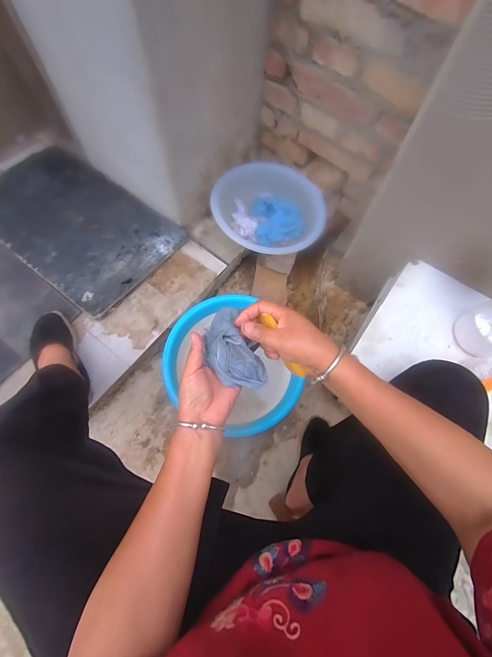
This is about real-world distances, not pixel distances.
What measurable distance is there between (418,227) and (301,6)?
526 millimetres

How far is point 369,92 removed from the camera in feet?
1.935

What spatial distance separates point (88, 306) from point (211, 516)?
1.889ft

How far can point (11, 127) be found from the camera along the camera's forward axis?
3.777 ft

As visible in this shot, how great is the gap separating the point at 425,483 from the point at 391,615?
114mm

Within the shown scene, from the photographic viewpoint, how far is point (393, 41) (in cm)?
49.5

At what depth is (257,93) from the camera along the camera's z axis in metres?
0.705

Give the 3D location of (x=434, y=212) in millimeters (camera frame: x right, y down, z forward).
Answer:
(419, -259, 597)

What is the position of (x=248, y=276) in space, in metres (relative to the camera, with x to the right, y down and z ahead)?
(0.012, -0.176, 0.927)

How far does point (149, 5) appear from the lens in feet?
1.260

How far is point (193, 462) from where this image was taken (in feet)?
1.166

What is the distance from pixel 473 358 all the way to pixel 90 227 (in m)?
0.998

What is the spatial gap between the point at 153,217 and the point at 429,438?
81.2cm

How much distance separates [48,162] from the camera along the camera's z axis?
3.020ft

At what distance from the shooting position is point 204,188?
0.792 metres

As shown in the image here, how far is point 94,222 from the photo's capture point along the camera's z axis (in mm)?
813

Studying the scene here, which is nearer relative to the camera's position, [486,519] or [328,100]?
[486,519]

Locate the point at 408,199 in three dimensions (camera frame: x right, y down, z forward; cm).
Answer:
(36.9, -29.4, 61.1)

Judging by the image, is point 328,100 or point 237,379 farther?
point 328,100

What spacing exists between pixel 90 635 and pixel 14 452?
7.42 inches

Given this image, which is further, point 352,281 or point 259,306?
point 352,281

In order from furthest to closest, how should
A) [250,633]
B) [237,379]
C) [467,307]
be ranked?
1. [467,307]
2. [237,379]
3. [250,633]

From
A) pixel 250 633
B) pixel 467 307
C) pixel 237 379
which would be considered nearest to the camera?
pixel 250 633
